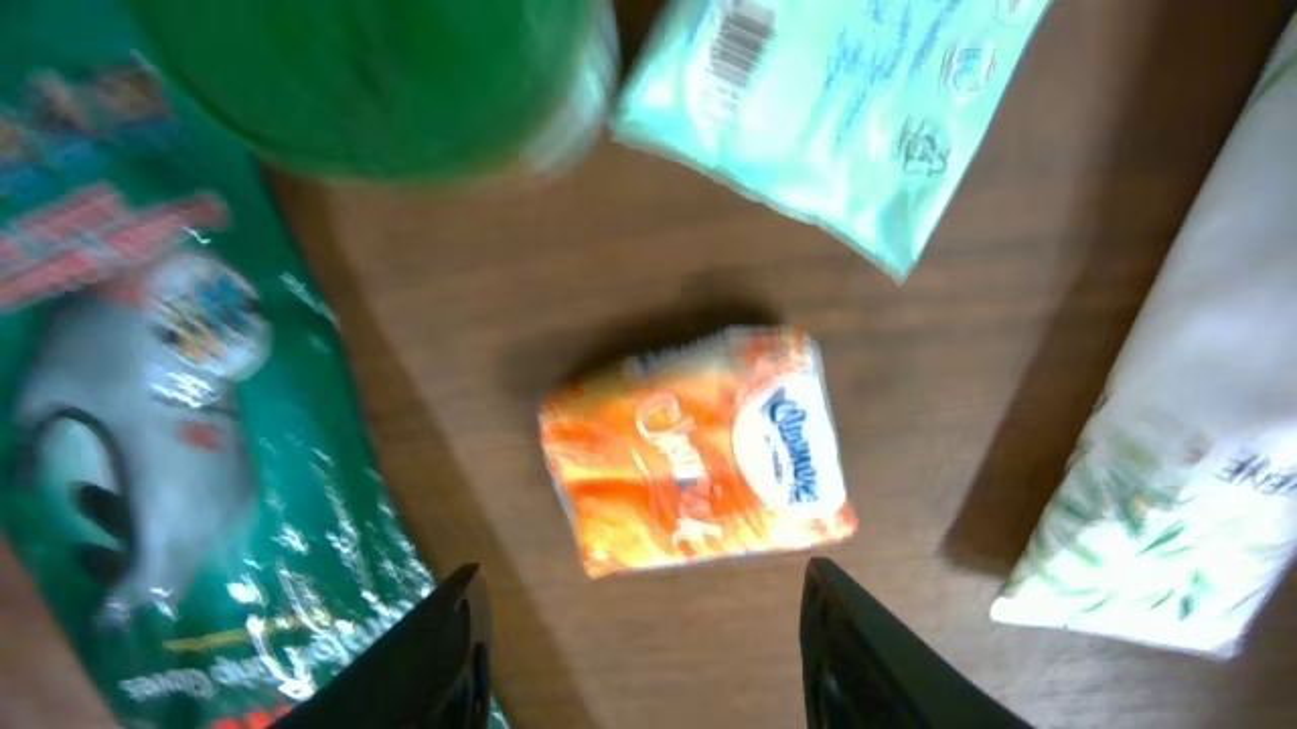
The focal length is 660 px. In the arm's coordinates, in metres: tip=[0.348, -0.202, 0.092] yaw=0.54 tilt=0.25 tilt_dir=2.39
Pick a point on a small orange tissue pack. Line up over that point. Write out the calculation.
Small orange tissue pack: pixel (692, 438)
Where the gripper would land: (668, 436)
Gap right in the picture ≈ 0.006 m
Gap up in the picture ≈ 0.000 m
Picture right, in the arm's axes = (cos(yaw), sin(yaw)) = (cos(0.54), sin(0.54)) = (0.858, 0.514)
Picture up, in the arm's axes = (-sin(yaw), cos(yaw)) = (-0.514, 0.858)
Move = gap right · picture right + gap up · picture up = 0.006 · (0.858, 0.514) + 0.000 · (-0.514, 0.858) = (0.005, 0.003) m
Target = tip + move = (0.348, -0.202) + (0.005, 0.003) = (0.353, -0.199) m
Distance to move = √(0.005² + 0.003²) = 0.006 m
Lined up already (within 0.02 m)? 0.006 < 0.02, so yes
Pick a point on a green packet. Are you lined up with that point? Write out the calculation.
Green packet: pixel (821, 100)
Where the gripper would land: (668, 436)
Gap right in the picture ≈ 0.033 m
Gap up in the picture ≈ 0.080 m
Picture right, in the arm's axes = (cos(yaw), sin(yaw)) = (cos(0.54), sin(0.54)) = (0.858, 0.514)
Picture up, in the arm's axes = (-sin(yaw), cos(yaw)) = (-0.514, 0.858)
Move = gap right · picture right + gap up · picture up = 0.033 · (0.858, 0.514) + 0.080 · (-0.514, 0.858) = (-0.013, 0.086) m
Target = tip + move = (0.348, -0.202) + (-0.013, 0.086) = (0.335, -0.116) m
Distance to move = √((-0.013)² + 0.086²) = 0.087 m
Lined up (within 0.02 m)? 0.087 ≥ 0.02, so no
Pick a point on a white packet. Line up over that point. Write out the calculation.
White packet: pixel (1164, 539)
Where the gripper would land: (668, 436)
Gap right in the picture ≈ 0.125 m
Gap up in the picture ≈ -0.023 m
Picture right, in the arm's axes = (cos(yaw), sin(yaw)) = (cos(0.54), sin(0.54)) = (0.858, 0.514)
Picture up, in the arm's axes = (-sin(yaw), cos(yaw)) = (-0.514, 0.858)
Move = gap right · picture right + gap up · picture up = 0.125 · (0.858, 0.514) + (-0.023) · (-0.514, 0.858) = (0.119, 0.045) m
Target = tip + move = (0.348, -0.202) + (0.119, 0.045) = (0.467, -0.157) m
Distance to move = √(0.119² + 0.045²) = 0.127 m
Lined up already (within 0.02 m)? 0.127 ≥ 0.02, so no
